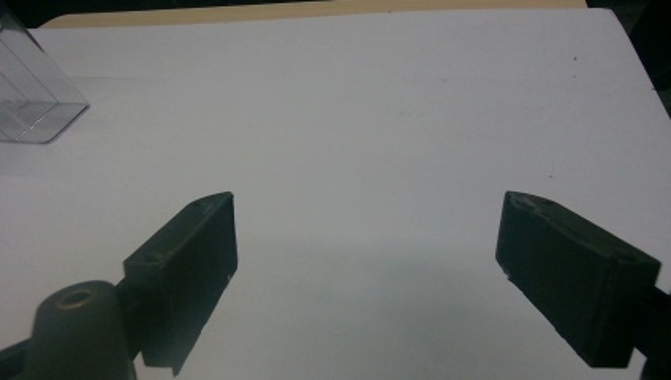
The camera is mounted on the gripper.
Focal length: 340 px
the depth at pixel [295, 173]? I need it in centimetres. 23.3 cm
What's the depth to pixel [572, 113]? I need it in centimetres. 22.9 cm
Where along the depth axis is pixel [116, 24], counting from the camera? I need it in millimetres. 527 mm
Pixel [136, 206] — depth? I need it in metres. 0.236 m
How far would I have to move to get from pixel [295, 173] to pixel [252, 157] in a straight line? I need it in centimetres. 3.9 cm
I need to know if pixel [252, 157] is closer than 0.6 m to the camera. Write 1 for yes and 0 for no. 1
